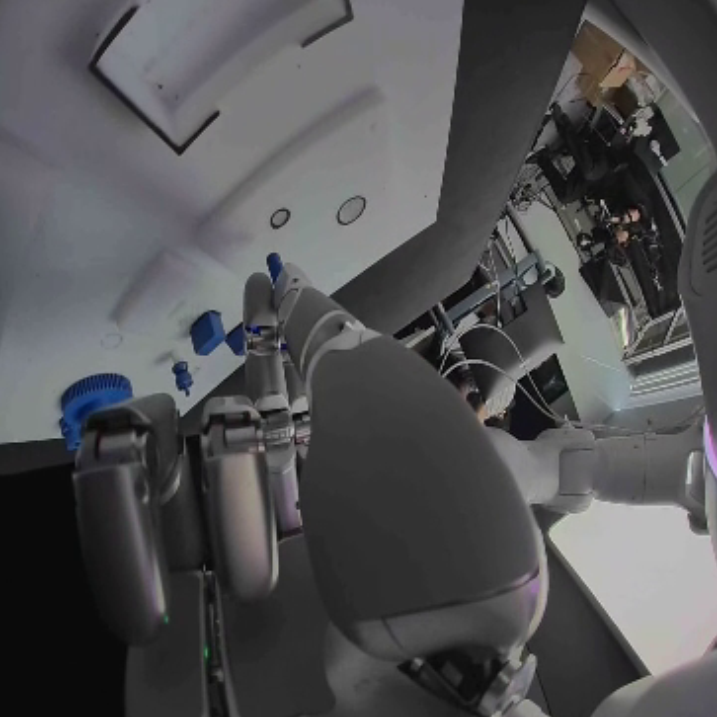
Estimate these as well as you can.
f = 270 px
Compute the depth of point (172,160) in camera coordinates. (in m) 0.08m
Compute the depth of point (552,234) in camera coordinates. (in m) 2.45m
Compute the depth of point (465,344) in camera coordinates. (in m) 1.41m
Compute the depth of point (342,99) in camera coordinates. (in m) 0.10m
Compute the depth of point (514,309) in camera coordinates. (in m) 1.34m
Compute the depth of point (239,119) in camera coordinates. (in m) 0.08m
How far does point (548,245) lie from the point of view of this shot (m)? 2.51m
